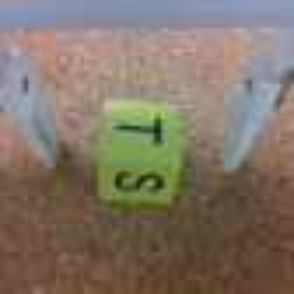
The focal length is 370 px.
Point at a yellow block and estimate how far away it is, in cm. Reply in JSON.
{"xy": [141, 159], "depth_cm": 15.0}
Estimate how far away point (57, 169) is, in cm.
18.2
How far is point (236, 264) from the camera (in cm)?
16.0
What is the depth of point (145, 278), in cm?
15.3
